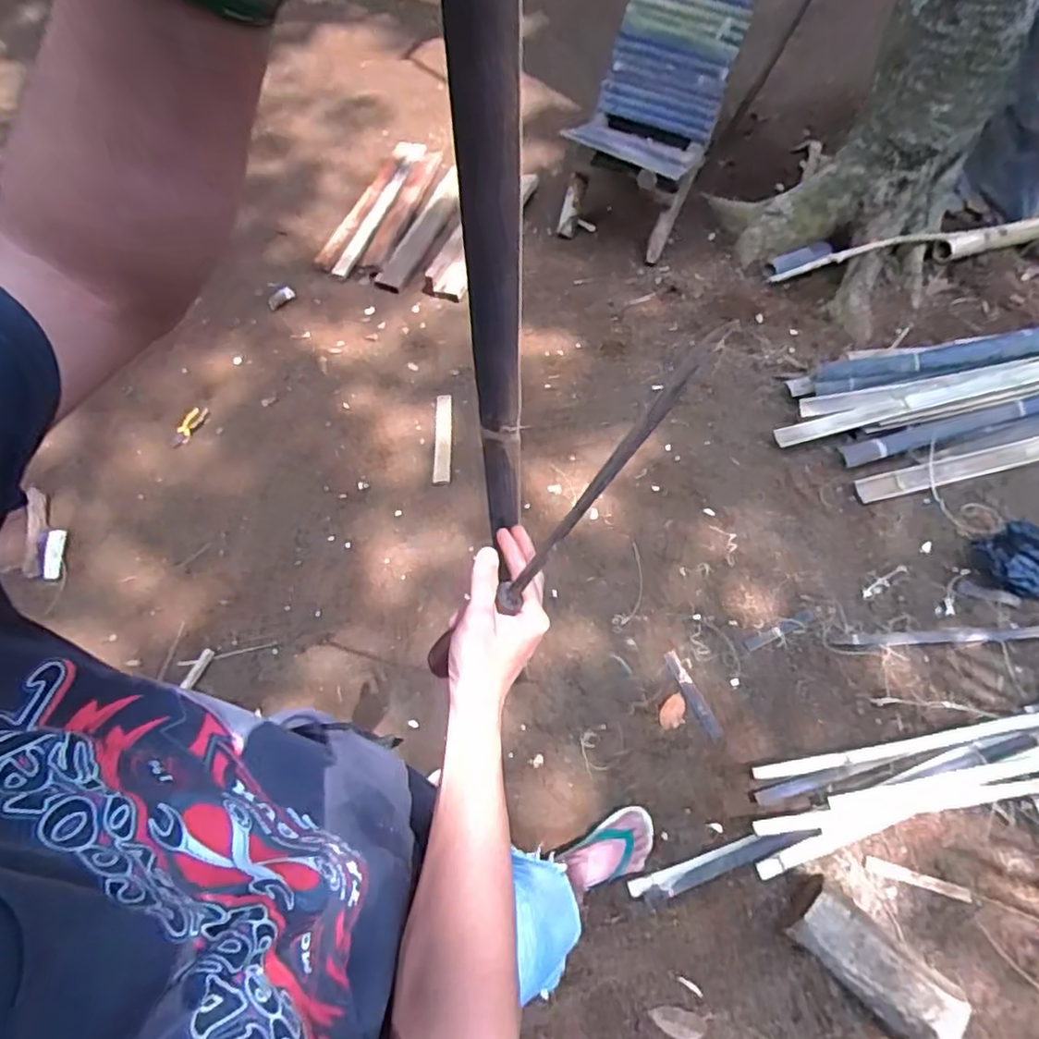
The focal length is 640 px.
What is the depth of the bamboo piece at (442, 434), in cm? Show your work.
Opposite edges: (445, 394), (441, 485)
True size ~ 27.1 cm
Apparent size = sqrt((445 - 441)**2 + (485 - 394)**2) = 91 px
Distance from the camera = focal length * true size / apparent size = 640 * 27.1 / 91 = 190.6 cm
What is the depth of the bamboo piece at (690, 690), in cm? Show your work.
Opposite edges: (666, 653), (719, 740)
True size ~ 24.2 cm
Apparent size = sqrt((719 - 666)**2 + (740 - 653)**2) = 102 px
Distance from the camera = focal length * true size / apparent size = 640 * 24.2 / 102 = 151.8 cm
